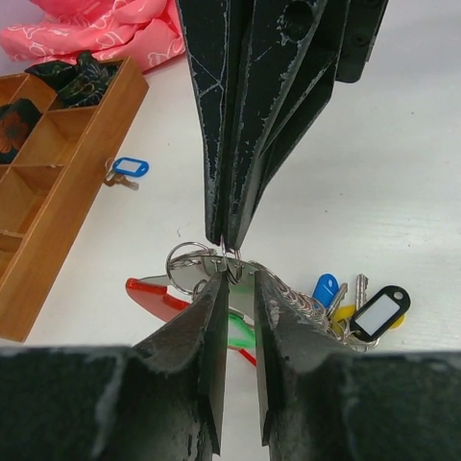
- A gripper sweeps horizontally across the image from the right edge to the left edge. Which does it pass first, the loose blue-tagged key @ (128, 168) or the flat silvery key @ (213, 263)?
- The flat silvery key
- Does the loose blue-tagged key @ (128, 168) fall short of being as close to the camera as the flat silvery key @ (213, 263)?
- Yes
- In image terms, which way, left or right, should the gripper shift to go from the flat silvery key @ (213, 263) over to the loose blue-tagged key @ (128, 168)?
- Left
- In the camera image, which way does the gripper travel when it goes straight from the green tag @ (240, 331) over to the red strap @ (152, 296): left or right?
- Left
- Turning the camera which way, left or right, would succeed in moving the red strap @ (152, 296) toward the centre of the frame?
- Left
